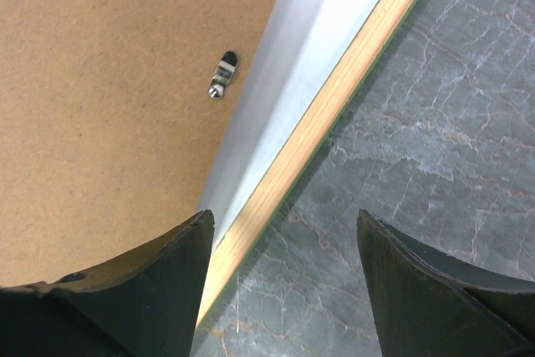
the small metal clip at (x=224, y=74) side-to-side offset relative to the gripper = 3.4 cm left
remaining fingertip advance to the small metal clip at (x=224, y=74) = 7.6 cm
